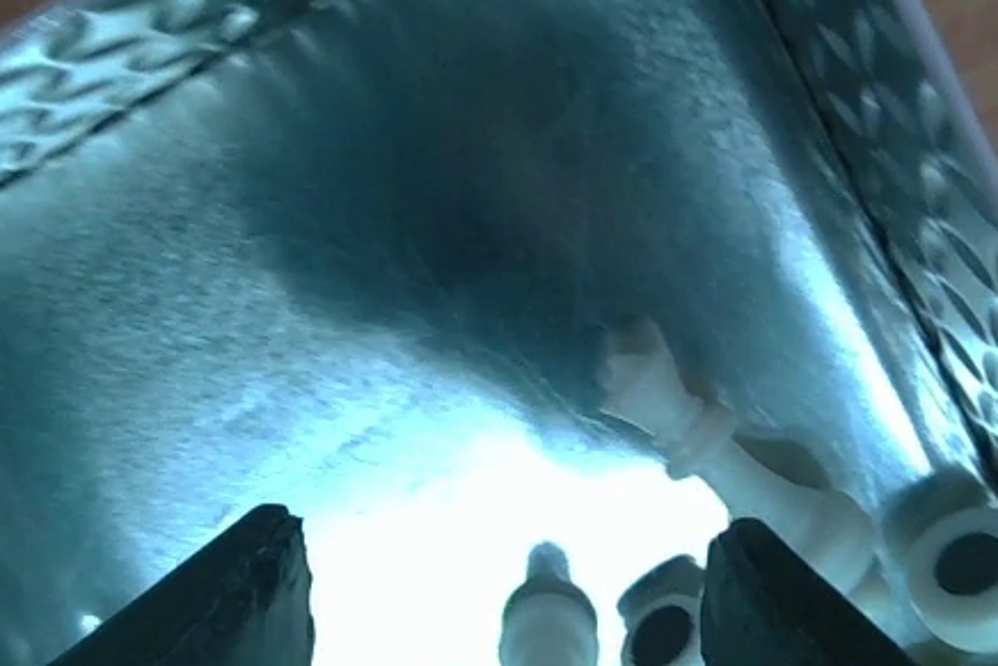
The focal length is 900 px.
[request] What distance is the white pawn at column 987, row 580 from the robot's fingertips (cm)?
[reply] Approximately 6.6 cm
